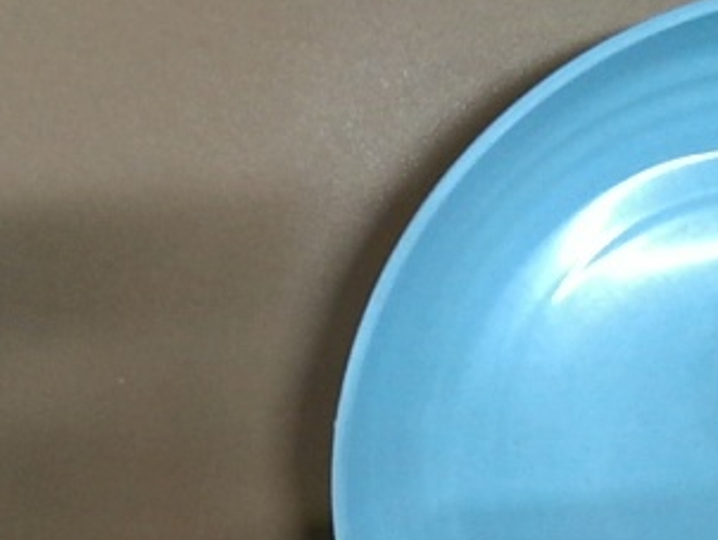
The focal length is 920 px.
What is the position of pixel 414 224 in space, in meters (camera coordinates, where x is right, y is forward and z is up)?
(0.010, 0.183, 0.008)

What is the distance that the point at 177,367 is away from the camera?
207 mm

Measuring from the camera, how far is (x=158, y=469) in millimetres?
208

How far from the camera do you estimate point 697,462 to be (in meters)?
0.218

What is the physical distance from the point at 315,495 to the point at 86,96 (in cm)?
10.4

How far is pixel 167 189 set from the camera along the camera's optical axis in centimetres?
20.5

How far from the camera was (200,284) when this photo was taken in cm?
20.7

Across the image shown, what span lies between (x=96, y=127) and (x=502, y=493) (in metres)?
0.124

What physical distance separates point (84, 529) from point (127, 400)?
0.108 feet

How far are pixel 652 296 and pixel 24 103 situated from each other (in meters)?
0.146

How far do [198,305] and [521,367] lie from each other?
7.4cm

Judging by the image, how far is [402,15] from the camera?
209 millimetres

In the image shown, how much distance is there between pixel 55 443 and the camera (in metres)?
0.205

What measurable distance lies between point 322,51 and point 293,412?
8.1 centimetres

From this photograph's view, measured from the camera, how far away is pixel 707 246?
0.704 feet

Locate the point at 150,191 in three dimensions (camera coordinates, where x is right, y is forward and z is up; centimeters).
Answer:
(-4.7, 20.5, 1.7)

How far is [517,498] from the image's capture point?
0.699ft

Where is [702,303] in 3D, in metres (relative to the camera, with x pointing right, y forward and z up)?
(0.076, 0.215, -0.008)
